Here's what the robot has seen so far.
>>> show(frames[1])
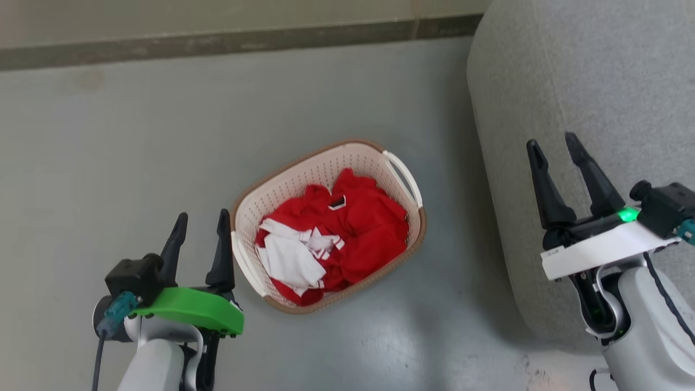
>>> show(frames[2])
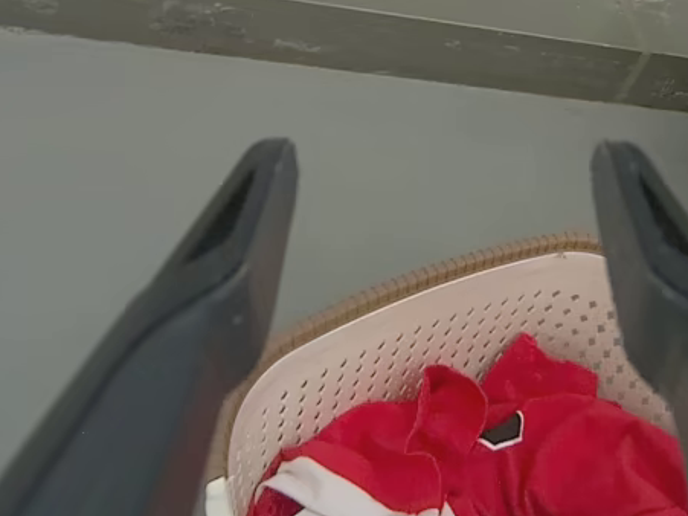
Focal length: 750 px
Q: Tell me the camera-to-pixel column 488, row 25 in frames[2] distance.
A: approximately 0.67 metres
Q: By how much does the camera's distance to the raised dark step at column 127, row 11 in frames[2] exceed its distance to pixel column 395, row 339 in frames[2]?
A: approximately 0.21 metres
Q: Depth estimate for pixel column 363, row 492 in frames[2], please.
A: approximately 0.45 metres
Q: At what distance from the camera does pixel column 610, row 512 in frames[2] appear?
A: approximately 0.45 metres
